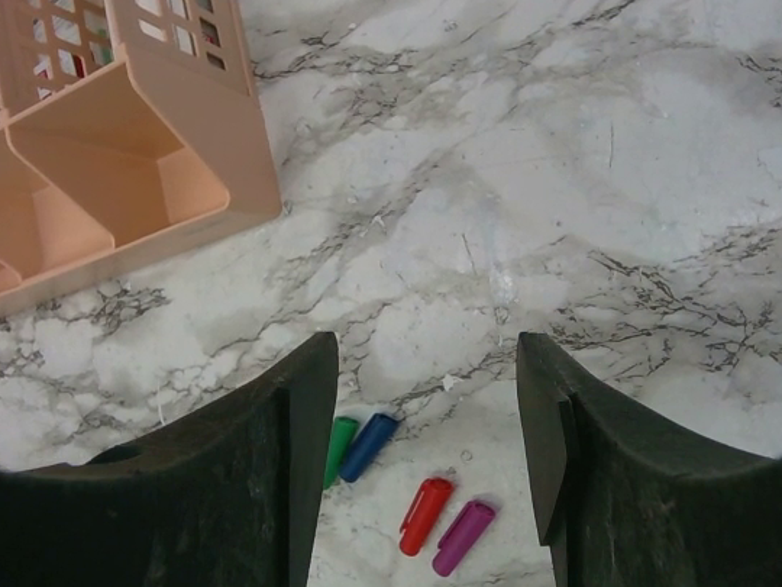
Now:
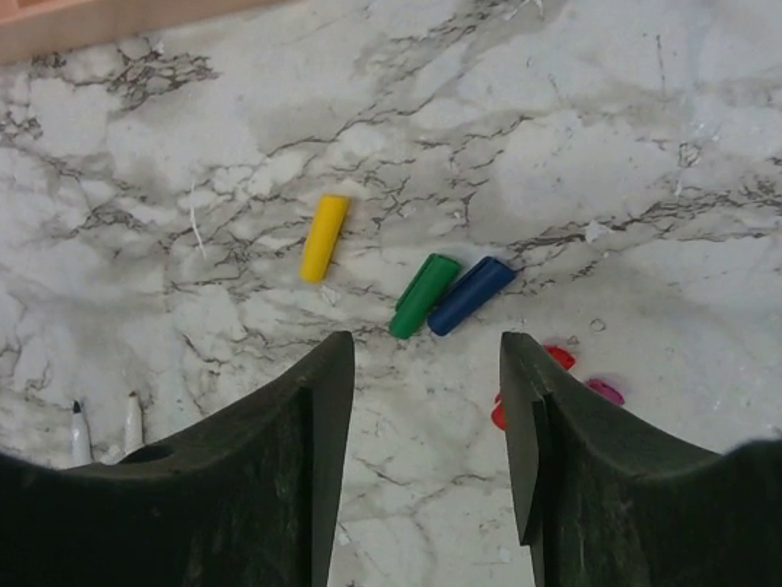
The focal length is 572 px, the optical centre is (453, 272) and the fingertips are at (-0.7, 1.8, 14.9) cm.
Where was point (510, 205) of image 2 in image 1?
[387, 370]
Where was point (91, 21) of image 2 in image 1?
[75, 278]
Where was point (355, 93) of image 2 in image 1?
[267, 302]
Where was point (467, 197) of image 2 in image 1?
[355, 369]
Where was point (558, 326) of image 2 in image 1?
[438, 461]
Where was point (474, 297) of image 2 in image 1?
[371, 447]
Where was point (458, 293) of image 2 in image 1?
[359, 445]
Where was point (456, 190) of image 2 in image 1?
[347, 364]
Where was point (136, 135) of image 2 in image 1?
[114, 353]
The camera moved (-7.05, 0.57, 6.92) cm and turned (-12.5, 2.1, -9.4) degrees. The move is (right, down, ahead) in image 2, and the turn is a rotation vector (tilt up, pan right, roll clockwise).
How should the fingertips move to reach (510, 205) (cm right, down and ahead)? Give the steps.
In image 1: (387, 370)
Lens distortion: small
With the camera's turn undone = (387, 370) rotated by (12.5, -2.1, 9.4) degrees = (362, 231)
Disparity in x = 362 − 510 = -148 px
Pixels from centre = 362 − 453 = -91 px
Depth = (focal length × move right − pixels from centre × move ahead) ÷ disparity = (572 × (-7.05) − (-91) × 6.92) ÷ (-148) = (-4032.6 − (-629.72)) ÷ (-148) = -3402.88 ÷ (-148) = 23.0 cm
Right of the camera = (x − centre x) × depth ÷ focal length = (510 − 453) × 23.0 ÷ 572 = 2.3 cm
Down from the camera = (y − centre y) × depth ÷ focal length = (205 − 272) × 23.0 ÷ 572 = -2.7 cm
Offset = (right, down, depth) − fingertips = (2.3, -2.7, 23.0) − (-0.7, 1.8, 14.9) = (3.0, -4.5, 8.1) cm
If I closed now, would that point be between the fingertips? no
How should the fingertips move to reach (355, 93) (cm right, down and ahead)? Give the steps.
In image 1: (267, 302)
Lens distortion: small
With the camera's turn undone = (267, 302) rotated by (12.5, -2.1, 9.4) degrees = (248, 143)
Disparity in x = 248 − 355 = -107 px
Pixels from centre = 248 − 453 = -205 px
Depth = (focal length × move right − pixels from centre × move ahead) ÷ disparity = (572 × (-7.05) − (-205) × 6.92) ÷ (-107) = (-4032.6 − (-1418.6)) ÷ (-107) = -2614 ÷ (-107) = 24.4 cm
Right of the camera = (x − centre x) × depth ÷ focal length = (355 − 453) × 24.4 ÷ 572 = -4.2 cm
Down from the camera = (y − centre y) × depth ÷ focal length = (93 − 272) × 24.4 ÷ 572 = -7.6 cm
Offset = (right, down, depth) − fingertips = (-4.2, -7.6, 24.4) − (-0.7, 1.8, 14.9) = (-3.5, -9.4, 9.5) cm
If I closed now, would that point be between the fingertips? no
